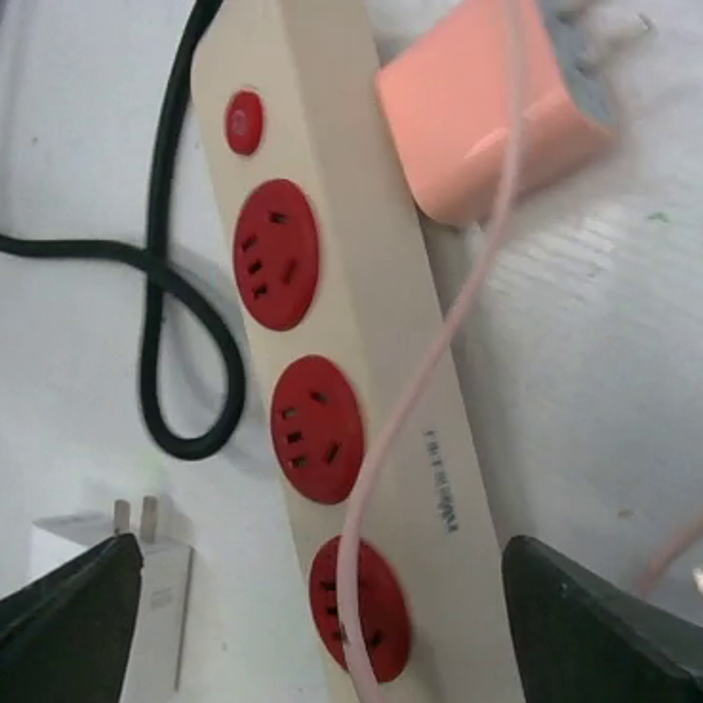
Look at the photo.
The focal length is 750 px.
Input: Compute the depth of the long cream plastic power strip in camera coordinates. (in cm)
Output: 17.5 centimeters
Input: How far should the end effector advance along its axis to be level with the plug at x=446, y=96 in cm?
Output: 9.0 centimeters
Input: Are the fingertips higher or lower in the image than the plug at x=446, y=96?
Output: lower
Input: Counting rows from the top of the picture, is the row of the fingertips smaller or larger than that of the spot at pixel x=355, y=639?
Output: smaller
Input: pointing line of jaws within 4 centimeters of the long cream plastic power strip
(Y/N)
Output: N
